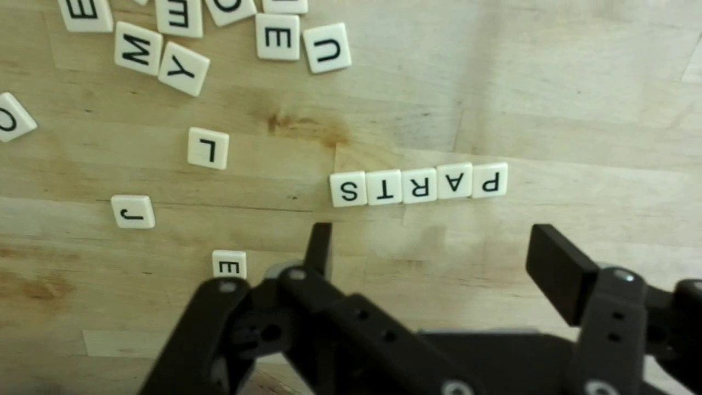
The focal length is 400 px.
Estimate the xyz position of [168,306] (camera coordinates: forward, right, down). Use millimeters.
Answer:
(250, -114, 67)

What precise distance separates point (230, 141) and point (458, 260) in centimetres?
14.7

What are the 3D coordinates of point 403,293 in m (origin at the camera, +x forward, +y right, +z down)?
(0.253, 0.032, 0.060)

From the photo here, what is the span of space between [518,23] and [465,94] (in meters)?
0.037

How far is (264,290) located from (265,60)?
0.113m

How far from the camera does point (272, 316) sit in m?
0.112

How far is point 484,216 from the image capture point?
0.228 metres

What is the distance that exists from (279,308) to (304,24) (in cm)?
12.5

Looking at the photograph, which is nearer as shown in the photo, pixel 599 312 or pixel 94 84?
pixel 599 312

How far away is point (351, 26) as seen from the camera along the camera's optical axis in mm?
179

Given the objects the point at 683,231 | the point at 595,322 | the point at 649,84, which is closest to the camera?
the point at 595,322

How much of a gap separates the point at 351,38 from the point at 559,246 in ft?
0.399

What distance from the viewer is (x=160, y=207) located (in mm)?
218

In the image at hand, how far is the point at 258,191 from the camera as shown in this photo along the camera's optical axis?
215mm

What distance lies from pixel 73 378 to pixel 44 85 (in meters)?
0.204

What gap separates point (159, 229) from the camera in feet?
0.735

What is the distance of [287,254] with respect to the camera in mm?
235

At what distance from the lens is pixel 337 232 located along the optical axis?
22.9 centimetres

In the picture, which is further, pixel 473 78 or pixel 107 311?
pixel 107 311

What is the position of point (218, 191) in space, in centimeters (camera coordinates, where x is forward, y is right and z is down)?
(21.5, -7.2, -0.4)

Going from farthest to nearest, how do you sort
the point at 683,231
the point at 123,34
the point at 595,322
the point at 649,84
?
the point at 683,231 > the point at 649,84 > the point at 123,34 > the point at 595,322

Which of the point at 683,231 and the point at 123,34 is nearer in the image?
the point at 123,34

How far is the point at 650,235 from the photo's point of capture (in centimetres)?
23.8
